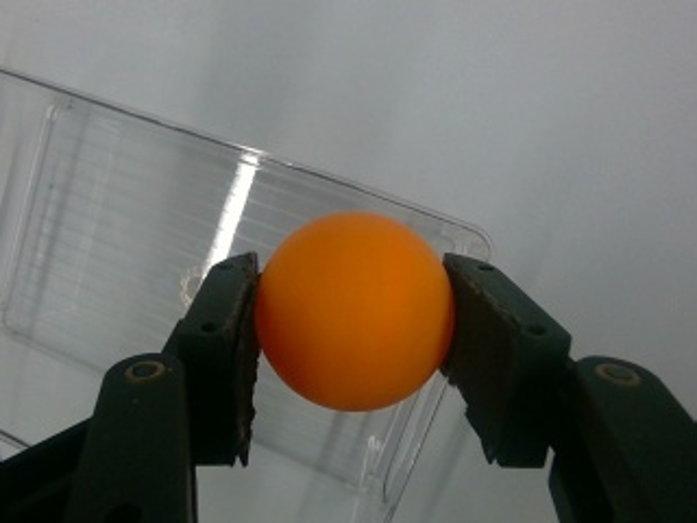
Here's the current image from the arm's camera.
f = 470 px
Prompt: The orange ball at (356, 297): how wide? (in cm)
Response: Roughly 3.5 cm

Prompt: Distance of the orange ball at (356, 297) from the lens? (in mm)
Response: Roughly 76 mm

